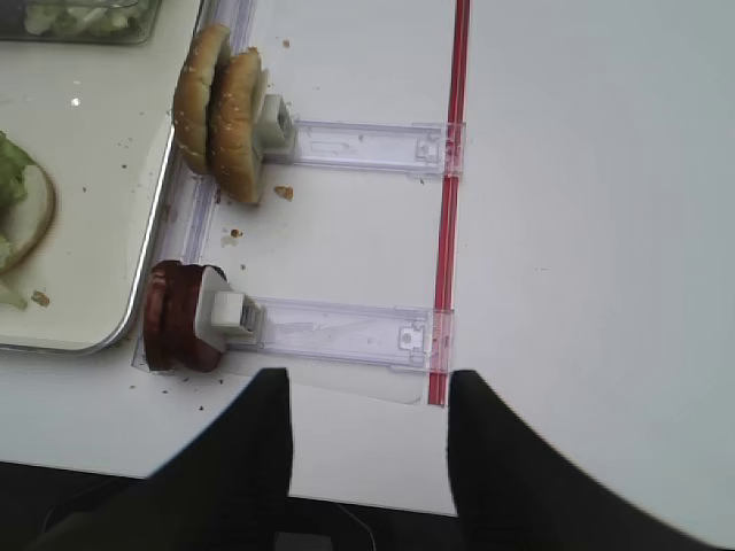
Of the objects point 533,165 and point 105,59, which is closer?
point 533,165

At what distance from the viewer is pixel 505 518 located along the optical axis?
75 mm

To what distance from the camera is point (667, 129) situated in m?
0.375

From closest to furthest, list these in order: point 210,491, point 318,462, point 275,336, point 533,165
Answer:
point 210,491 < point 318,462 < point 275,336 < point 533,165

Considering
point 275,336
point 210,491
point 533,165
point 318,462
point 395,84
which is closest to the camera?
point 210,491

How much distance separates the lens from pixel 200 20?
0.404 metres

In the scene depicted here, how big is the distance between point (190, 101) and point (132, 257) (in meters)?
0.121

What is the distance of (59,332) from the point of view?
1.150 ft

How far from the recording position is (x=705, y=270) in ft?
1.127

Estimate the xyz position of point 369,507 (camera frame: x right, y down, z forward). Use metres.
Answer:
(-0.001, 0.138, 0.312)

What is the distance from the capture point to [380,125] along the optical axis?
0.388m

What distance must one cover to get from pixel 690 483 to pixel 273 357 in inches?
9.56

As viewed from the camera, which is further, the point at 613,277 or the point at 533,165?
the point at 533,165

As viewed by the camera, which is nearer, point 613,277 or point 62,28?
point 613,277

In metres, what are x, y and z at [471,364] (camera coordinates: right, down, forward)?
(0.060, 0.063, 0.333)

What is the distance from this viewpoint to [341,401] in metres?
0.330

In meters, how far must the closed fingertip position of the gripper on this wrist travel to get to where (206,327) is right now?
0.198

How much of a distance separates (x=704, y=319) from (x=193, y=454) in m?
0.336

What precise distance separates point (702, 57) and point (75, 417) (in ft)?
1.543

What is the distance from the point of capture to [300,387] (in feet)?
1.095

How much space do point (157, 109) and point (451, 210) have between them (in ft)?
0.721

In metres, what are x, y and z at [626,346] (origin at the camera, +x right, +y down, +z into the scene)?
(0.150, 0.052, 0.332)

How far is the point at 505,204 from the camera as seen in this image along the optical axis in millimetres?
364

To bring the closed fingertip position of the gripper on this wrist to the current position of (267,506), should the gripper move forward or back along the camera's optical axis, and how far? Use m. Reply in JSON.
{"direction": "back", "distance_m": 0.022}

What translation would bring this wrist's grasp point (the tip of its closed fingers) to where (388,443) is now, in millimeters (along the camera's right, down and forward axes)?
(10, 73, 202)

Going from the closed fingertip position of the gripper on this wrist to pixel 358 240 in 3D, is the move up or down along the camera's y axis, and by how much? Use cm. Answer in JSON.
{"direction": "up", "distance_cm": 4.4}

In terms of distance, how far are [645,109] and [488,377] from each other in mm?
212
